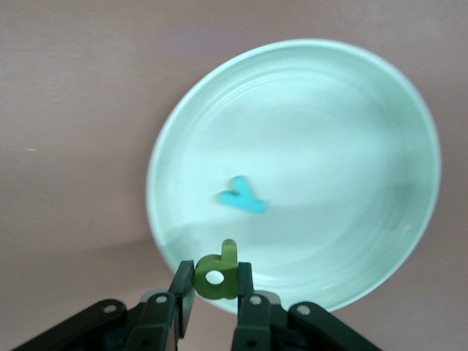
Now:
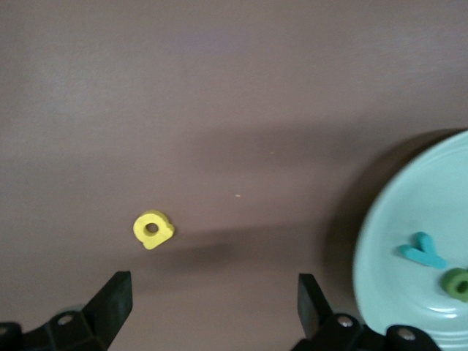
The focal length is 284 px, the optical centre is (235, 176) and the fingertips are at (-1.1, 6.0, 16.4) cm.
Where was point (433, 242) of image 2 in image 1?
[251, 184]
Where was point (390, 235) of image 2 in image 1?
[208, 182]
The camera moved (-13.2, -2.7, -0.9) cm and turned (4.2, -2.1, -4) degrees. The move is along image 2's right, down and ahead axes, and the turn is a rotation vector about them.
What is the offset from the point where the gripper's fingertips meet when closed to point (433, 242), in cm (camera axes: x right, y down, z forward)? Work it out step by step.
In image 1: (251, 184)
Lens distortion: small
Without the rotation = (251, 184) rotated by (-4.2, 2.1, 4) degrees = (260, 206)
Disparity in x = 260 − 433 = -173 px
Pixels from centre = 260 − 235 = 25 px
Depth = (focal length × move right − pixels from centre × move ahead) / disparity = (284 × (-13.2) − 25 × (-0.9)) / (-173) = (-3748.8 − (-22.5)) / (-173) = -3726.3 / (-173) = 21.5 cm
Right of the camera ≈ 15.1 cm
Down from the camera ≈ 5.1 cm
Offset = (right, down, depth) − fingertips = (15.1, 5.1, 21.5) − (-1.1, 6.0, 16.4) = (16.2, -0.9, 5.1) cm
Would closing now pinch that exact spot? no
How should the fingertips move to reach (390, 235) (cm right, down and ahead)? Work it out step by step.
In image 1: (208, 182)
Lens distortion: small
Without the rotation = (208, 182) rotated by (-4.2, 2.1, 4) degrees = (217, 201)
Disparity in x = 217 − 390 = -173 px
Pixels from centre = 217 − 235 = -18 px
Depth = (focal length × move right − pixels from centre × move ahead) / disparity = (284 × (-13.2) − (-18) × (-0.9)) / (-173) = (-3748.8 − 16.2) / (-173) = -3765 / (-173) = 21.8 cm
Right of the camera = (x − centre x) × depth / focal length = (390 − 235) × 21.8 / 284 = 11.9 cm
Down from the camera = (y − centre y) × depth / focal length = (235 − 176) × 21.8 / 284 = 4.5 cm
Offset = (right, down, depth) − fingertips = (11.9, 4.5, 21.8) − (-1.1, 6.0, 16.4) = (13.0, -1.5, 5.4) cm
Would closing now pinch that exact spot? no
